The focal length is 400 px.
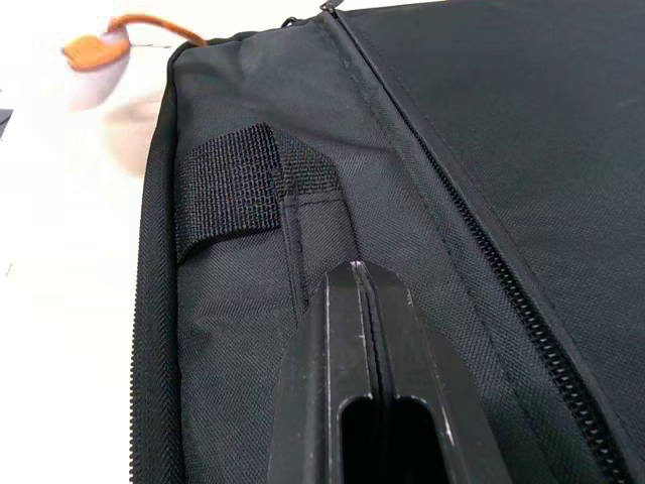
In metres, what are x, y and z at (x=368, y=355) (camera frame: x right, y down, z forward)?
(0.008, 0.019, 0.064)

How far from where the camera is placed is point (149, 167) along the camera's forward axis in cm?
13.9

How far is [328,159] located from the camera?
0.424 feet

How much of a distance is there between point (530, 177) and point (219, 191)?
9.7 cm

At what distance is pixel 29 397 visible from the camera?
0.415 feet

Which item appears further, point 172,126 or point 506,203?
point 172,126

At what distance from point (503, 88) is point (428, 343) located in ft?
0.41

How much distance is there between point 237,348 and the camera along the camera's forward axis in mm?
98

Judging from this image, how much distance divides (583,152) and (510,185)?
0.108ft

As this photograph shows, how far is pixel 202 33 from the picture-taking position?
0.710 feet

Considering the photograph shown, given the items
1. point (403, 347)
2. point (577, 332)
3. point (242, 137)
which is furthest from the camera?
point (242, 137)

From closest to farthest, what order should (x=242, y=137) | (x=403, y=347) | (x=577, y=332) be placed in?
(x=403, y=347) → (x=577, y=332) → (x=242, y=137)

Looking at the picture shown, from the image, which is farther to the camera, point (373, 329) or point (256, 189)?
point (256, 189)

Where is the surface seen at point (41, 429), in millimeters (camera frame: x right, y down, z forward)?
(-85, 58, 120)

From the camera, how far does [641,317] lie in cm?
9.2

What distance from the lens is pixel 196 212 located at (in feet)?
0.40

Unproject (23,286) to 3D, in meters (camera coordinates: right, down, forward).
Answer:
(-0.117, 0.018, 0.154)

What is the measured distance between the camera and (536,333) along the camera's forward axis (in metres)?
0.08

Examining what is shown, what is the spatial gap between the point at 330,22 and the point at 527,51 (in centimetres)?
8.9

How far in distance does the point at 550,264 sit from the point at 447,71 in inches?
3.75

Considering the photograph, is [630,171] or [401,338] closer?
[401,338]

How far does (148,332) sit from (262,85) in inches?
4.55

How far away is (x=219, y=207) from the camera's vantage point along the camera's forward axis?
0.12 metres
